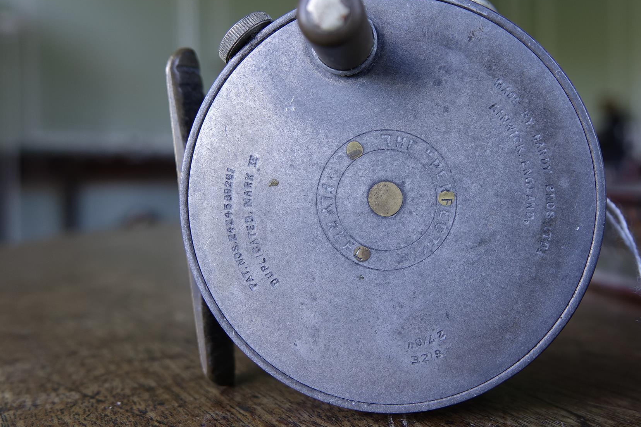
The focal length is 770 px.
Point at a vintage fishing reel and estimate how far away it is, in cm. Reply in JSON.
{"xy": [383, 195], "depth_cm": 13.3}
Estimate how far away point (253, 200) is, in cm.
13.5
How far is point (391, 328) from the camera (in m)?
0.133
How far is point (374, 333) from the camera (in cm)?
13.3
